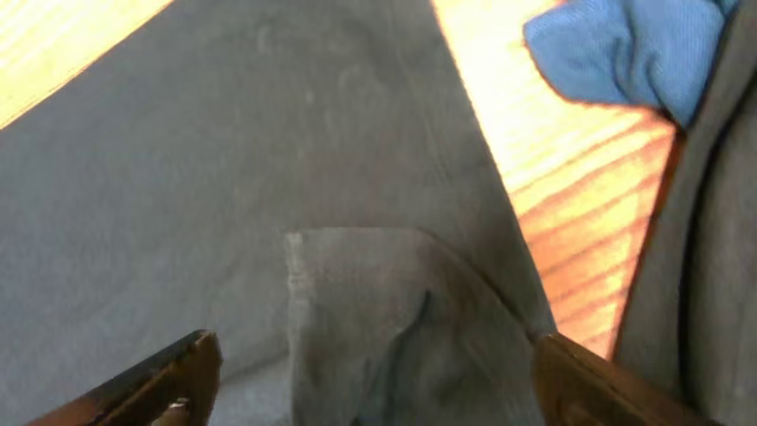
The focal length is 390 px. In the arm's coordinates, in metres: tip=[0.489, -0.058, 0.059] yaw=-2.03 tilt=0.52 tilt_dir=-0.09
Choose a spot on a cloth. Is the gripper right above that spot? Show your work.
Cloth: pixel (623, 51)
Going straight down, the gripper lands at: (406, 306)
Gap right in the image ≈ 0.077 m
Gap up in the image ≈ 0.092 m
Image right, in the arm's axes = (cos(yaw), sin(yaw)) = (cos(-2.03), sin(-2.03)) = (-0.443, -0.896)
Image up, in the arm's axes = (-sin(yaw), cos(yaw)) = (0.896, -0.443)
Move = gap right * image right + gap up * image up = 0.077 * (-0.443, -0.896) + 0.092 * (0.896, -0.443) = (0.048, -0.110) m
Goal = tip + move = (0.489, -0.058) + (0.048, -0.110) = (0.537, -0.168) m
Length of the move = sqrt(0.048^2 + (-0.110)^2) = 0.120 m
Lined up (within 0.02 m)? 0.120 >= 0.02, so no
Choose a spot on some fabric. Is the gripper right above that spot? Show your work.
Fabric: pixel (687, 341)
Going straight down, the gripper lands at: (406, 306)
Gap right in the image ≈ 0.093 m
Gap up in the image ≈ -0.005 m
Image right, in the arm's axes = (cos(yaw), sin(yaw)) = (cos(-2.03), sin(-2.03)) = (-0.443, -0.896)
Image up, in the arm's axes = (-sin(yaw), cos(yaw)) = (0.896, -0.443)
Move = gap right * image right + gap up * image up = 0.093 * (-0.443, -0.896) + (-0.005) * (0.896, -0.443) = (-0.046, -0.081) m
Goal = tip + move = (0.489, -0.058) + (-0.046, -0.081) = (0.443, -0.139) m
Length of the move = sqrt((-0.046)^2 + (-0.081)^2) = 0.093 m
Lined up (within 0.02 m)? 0.093 >= 0.02, so no
